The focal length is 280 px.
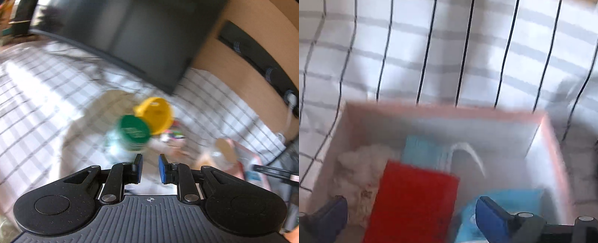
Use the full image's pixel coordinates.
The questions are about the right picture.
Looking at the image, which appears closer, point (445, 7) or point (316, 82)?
point (445, 7)

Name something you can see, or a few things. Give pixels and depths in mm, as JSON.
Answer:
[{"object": "pink box", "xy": [554, 153], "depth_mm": 230}, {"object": "white wad", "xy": [358, 171], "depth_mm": 222}]

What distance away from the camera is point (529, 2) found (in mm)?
262

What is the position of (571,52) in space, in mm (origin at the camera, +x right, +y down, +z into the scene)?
(126, -70, 255)

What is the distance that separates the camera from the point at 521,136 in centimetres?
27.9

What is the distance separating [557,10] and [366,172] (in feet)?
0.783

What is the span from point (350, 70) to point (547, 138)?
22.6 cm

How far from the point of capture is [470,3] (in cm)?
27.5

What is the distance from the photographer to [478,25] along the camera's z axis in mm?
290

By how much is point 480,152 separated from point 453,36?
12.6cm

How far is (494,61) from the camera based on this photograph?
12.04 inches

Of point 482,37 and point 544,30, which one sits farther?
point 482,37

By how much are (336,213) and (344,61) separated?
0.779 feet

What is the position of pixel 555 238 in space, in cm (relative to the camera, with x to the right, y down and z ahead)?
(3.4, 3.5, 7.6)

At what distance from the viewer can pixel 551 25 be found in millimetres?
257

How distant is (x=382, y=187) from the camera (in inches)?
8.78

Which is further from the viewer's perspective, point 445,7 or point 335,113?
point 335,113

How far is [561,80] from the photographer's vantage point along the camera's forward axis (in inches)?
10.79
